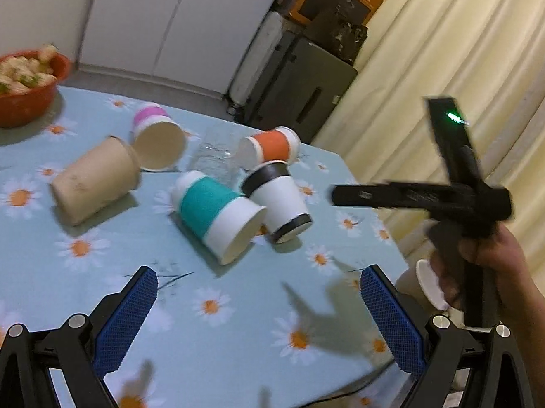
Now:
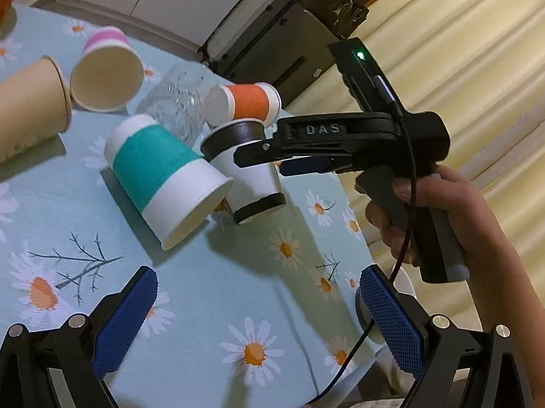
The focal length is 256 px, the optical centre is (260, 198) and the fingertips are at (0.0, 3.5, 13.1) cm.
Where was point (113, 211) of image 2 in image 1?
[182, 241]
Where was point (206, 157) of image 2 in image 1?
[246, 194]
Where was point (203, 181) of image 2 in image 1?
[244, 212]
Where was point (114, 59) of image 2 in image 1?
[162, 132]
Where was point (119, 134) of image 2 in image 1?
[180, 187]
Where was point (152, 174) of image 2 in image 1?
[207, 212]
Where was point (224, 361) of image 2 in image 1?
[273, 345]
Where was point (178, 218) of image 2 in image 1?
[228, 241]
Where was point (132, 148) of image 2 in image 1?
[192, 195]
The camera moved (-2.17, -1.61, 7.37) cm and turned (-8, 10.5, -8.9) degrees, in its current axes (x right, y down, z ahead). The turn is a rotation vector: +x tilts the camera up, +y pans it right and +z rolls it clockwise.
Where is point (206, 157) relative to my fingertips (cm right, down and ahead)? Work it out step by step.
In image 1: (246, 194)
Lens distortion: small
With the camera's turn undone = (246, 194) rotated by (8, -10.5, 8.9) degrees = (201, 151)
Disparity in y = 151 - 157 = -6 px, too small to triangulate
Depth ~ 25.6 cm
Right of the camera = (x - centre x) * depth / focal length = (206 - 260) * 25.6 / 256 = -5.4 cm
Down from the camera = (y - centre y) * depth / focal length = (157 - 198) * 25.6 / 256 = -4.1 cm
From the fingertips = (right, down, depth) - fingertips = (-5.4, -4.1, 25.6) - (0.0, 3.5, 13.1) = (-5.4, -7.6, 12.5) cm
Would closing now pinch that exact spot? no
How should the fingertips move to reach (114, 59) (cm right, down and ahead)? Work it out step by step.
In image 1: (162, 132)
Lens distortion: too large to triangulate
Depth ~ 17.6 cm
Right of the camera ~ -13.0 cm
Down from the camera ~ -12.4 cm
From the fingertips = (right, down, depth) - fingertips = (-13.0, -12.4, 17.6) - (0.0, 3.5, 13.1) = (-13.0, -15.9, 4.5) cm
Would closing now pinch that exact spot? no
